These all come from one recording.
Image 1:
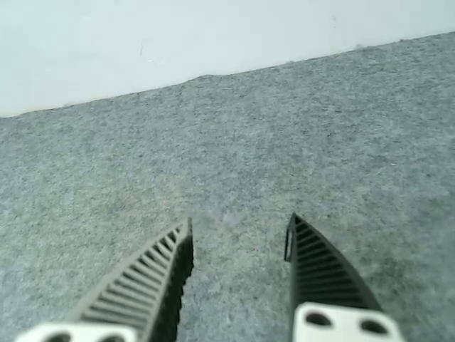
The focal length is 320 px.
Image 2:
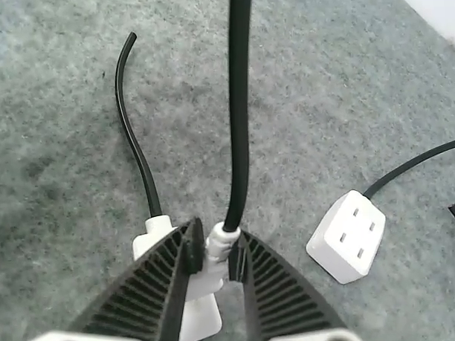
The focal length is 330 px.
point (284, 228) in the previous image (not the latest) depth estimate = 0.228 metres
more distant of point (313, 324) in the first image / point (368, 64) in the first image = Point (368, 64) in the first image
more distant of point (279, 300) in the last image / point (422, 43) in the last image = Point (422, 43) in the last image
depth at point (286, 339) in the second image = 0.077 metres
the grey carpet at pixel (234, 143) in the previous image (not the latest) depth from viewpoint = 0.303 metres
